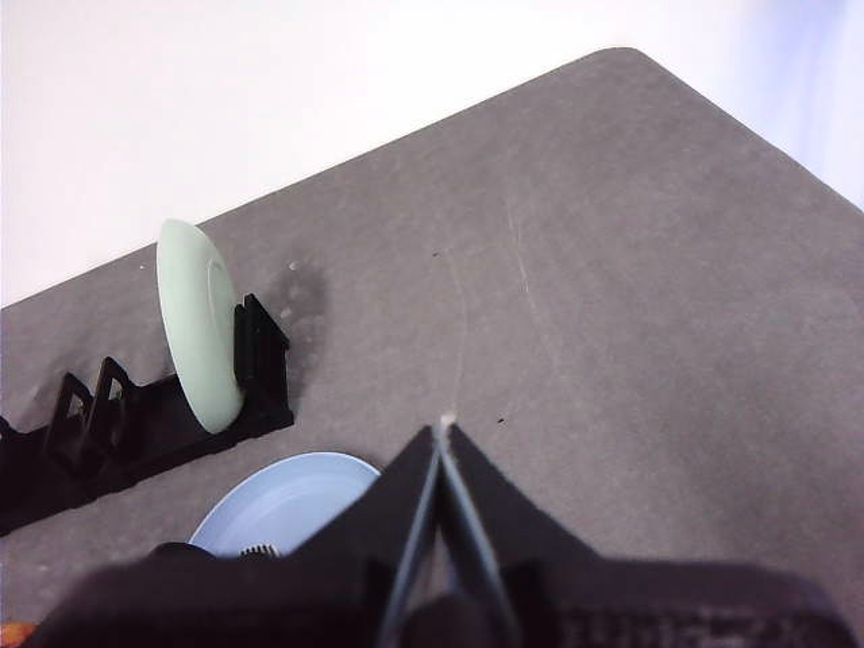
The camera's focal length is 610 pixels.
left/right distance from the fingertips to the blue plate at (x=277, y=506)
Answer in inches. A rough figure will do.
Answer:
6 in to the left
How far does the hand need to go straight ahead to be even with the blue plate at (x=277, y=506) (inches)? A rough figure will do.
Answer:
12 in
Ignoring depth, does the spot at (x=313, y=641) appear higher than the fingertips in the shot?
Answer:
No
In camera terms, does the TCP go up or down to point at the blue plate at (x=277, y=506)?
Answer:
Down
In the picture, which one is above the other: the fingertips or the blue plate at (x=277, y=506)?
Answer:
The fingertips
